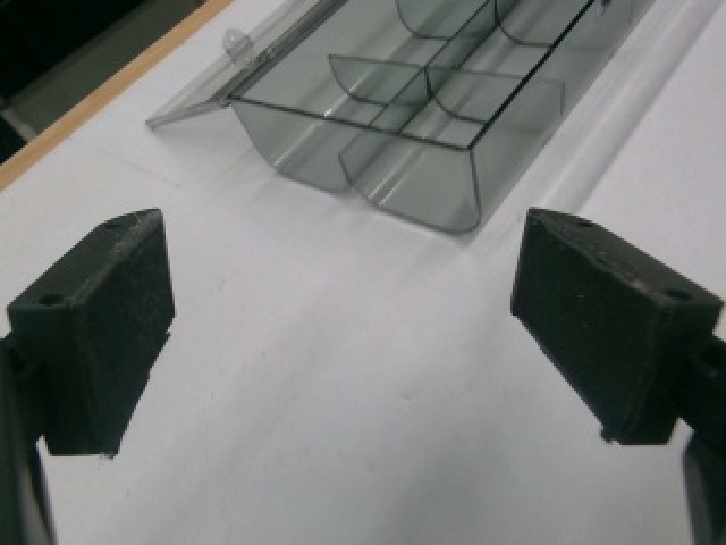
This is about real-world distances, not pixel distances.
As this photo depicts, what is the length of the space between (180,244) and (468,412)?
0.513 ft

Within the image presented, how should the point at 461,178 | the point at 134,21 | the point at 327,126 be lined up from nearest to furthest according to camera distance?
the point at 461,178, the point at 327,126, the point at 134,21

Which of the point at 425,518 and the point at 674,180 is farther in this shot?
the point at 674,180

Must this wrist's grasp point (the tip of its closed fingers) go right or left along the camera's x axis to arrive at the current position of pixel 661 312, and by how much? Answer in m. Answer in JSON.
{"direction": "right", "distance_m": 0.048}

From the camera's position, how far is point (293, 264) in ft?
0.667

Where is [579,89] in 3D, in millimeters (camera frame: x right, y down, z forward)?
(88, -75, 210)

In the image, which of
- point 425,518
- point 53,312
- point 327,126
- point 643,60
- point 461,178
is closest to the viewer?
point 53,312

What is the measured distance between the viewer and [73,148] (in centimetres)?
33.0

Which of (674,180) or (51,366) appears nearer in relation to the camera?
(51,366)

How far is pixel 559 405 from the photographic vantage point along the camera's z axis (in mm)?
143

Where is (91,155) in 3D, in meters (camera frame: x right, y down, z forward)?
(-0.182, -0.079, 0.315)

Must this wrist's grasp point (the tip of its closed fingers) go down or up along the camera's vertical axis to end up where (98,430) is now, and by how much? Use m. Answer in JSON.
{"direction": "down", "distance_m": 0.029}

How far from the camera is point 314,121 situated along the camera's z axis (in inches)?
7.30

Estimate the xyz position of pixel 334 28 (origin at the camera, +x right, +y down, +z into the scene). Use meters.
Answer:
(-0.015, -0.123, 0.248)

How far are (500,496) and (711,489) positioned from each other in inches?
2.80

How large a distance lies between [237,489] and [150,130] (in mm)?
251

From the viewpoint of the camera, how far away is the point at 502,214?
0.190 m

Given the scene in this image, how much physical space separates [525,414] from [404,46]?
21.7cm

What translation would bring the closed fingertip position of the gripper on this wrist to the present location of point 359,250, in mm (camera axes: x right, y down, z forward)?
(3, -4, 90)

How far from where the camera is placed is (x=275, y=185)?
0.239m

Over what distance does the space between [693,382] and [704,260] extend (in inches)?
3.98

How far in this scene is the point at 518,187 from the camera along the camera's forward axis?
0.196 meters

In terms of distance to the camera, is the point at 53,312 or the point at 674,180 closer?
the point at 53,312

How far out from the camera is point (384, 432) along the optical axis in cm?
15.1

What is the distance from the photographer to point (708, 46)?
8.46 inches

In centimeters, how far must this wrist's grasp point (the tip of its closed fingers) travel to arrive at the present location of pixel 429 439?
7.0

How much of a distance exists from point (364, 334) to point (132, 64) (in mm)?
412
